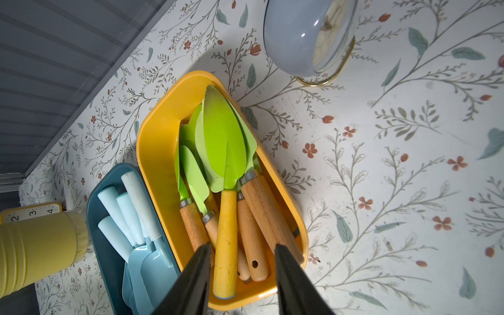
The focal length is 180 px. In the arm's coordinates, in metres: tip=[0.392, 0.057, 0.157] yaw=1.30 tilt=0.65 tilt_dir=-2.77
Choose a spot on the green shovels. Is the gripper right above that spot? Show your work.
Green shovels: pixel (221, 141)
Going straight down, the gripper lands at: (276, 219)
Gap right in the image ≈ -0.076 m
Gap up in the image ≈ 0.071 m
Image right, in the arm's axes = (cos(yaw), sin(yaw)) = (cos(1.30), sin(1.30)) = (0.267, 0.964)
Image up, in the arm's axes = (-sin(yaw), cos(yaw)) = (-0.964, 0.267)
Move = gap right × image right + gap up × image up = -0.076 × (0.267, 0.964) + 0.071 × (-0.964, 0.267) = (-0.089, -0.054) m
New position = tip + move = (0.392, 0.057) + (-0.089, -0.054) = (0.303, 0.003) m
Distance to move = √((-0.089)² + (-0.054)²) = 0.104 m
Lined up (within 0.02 m)? 0.104 ≥ 0.02, so no
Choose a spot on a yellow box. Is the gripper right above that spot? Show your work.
Yellow box: pixel (155, 153)
Going straight down, the gripper lands at: (276, 219)
Gap right in the image ≈ -0.196 m
Gap up in the image ≈ 0.060 m
Image right, in the arm's axes = (cos(yaw), sin(yaw)) = (cos(1.30), sin(1.30)) = (0.267, 0.964)
Image up, in the arm's axes = (-sin(yaw), cos(yaw)) = (-0.964, 0.267)
Move = gap right × image right + gap up × image up = -0.196 × (0.267, 0.964) + 0.060 × (-0.964, 0.267) = (-0.110, -0.173) m
New position = tip + move = (0.392, 0.057) + (-0.110, -0.173) = (0.282, -0.116) m
Distance to move = √((-0.110)² + (-0.173)²) = 0.205 m
Lined up (within 0.02 m)? 0.205 ≥ 0.02, so no
